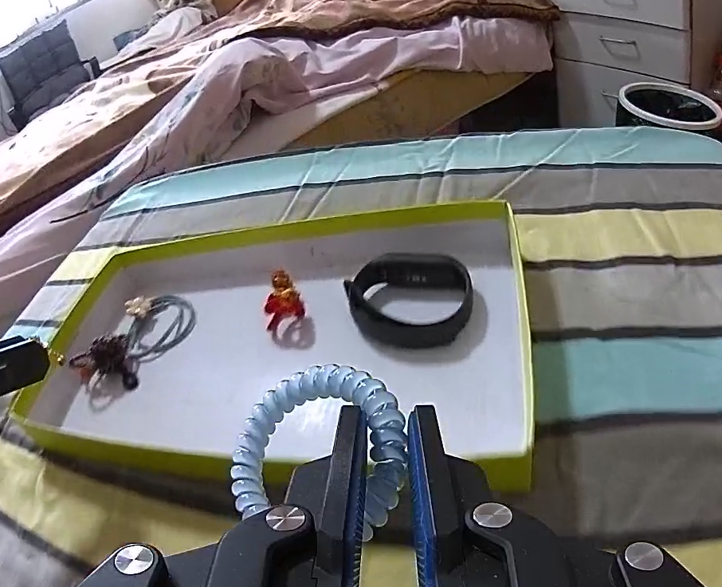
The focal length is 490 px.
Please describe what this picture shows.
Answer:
A black gripper holds a light blue coiled band over a shallow, green-edged box containing several small accessories, with a striped cloth beneath it and a bed in the background.
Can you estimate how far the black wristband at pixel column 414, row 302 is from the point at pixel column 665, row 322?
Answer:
The direct distance between the point at pixel column 665, row 322 and the black wristband at pixel column 414, row 302 works out to 13.1 centimetres.
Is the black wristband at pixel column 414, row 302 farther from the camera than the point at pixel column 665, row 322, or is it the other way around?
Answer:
Measured from the camera, the farther of the black wristband at pixel column 414, row 302 and the point at pixel column 665, row 322 is the black wristband.
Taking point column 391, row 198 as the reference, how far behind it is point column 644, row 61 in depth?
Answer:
Measured from the camera, point column 644, row 61 sits behind point column 391, row 198 by 59.6 centimetres.
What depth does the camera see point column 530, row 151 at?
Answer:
Point column 530, row 151 sits 34.1 centimetres from the camera.
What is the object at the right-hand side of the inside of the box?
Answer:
A black wristband
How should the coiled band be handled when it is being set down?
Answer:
Lower it gently into a clear area of the box before opening the jaws.
